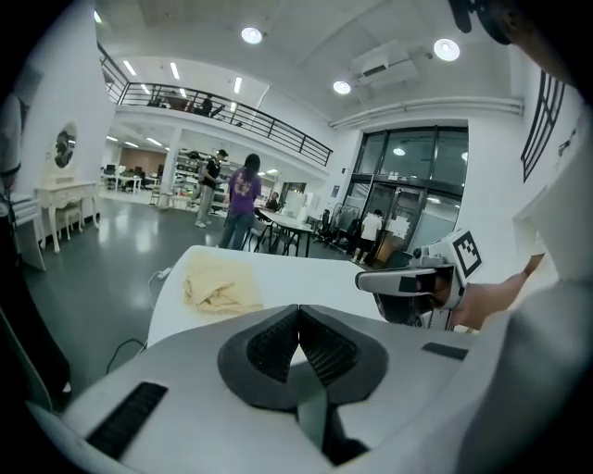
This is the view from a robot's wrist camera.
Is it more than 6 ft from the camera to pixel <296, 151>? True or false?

true

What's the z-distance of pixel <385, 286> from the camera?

0.5 ft

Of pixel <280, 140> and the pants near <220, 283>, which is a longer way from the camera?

pixel <280, 140>

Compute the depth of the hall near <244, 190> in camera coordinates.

5.9 ft

